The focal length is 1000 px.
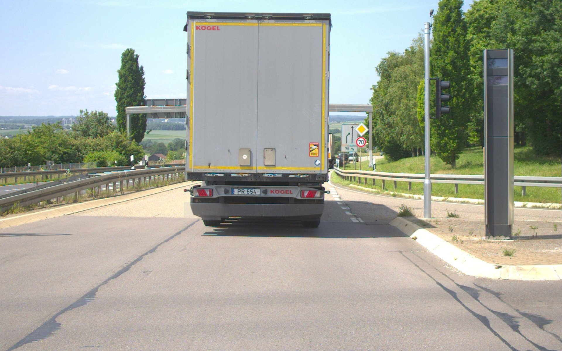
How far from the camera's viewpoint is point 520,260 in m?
13.0

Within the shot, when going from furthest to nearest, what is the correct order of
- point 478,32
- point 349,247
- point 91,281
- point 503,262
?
point 478,32, point 349,247, point 503,262, point 91,281

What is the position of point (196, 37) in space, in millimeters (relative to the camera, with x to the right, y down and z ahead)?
(-1425, -2304, 17303)

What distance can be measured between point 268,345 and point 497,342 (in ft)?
6.05

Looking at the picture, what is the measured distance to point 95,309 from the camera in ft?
32.0

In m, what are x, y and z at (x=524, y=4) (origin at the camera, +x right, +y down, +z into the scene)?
(13.10, -8.89, 53.55)

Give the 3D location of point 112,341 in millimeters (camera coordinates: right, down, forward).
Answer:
(-1347, 1358, 8090)

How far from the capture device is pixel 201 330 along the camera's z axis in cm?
856

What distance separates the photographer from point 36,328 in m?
8.61

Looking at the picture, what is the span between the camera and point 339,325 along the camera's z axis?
8.90m

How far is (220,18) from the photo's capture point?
1728 centimetres

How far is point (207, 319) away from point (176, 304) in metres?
1.09

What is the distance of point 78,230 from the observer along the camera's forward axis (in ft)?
62.3

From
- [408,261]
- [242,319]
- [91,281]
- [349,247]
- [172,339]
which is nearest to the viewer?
[172,339]

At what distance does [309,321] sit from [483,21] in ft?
167

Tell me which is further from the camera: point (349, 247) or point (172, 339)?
point (349, 247)

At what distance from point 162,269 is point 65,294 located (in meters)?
2.49

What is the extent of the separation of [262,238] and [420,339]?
969 cm

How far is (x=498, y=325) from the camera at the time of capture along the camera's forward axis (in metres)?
8.93

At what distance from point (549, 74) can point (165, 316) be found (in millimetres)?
40011

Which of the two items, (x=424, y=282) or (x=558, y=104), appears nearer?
(x=424, y=282)

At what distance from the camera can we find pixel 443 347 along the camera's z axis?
793cm

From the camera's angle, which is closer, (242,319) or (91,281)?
(242,319)
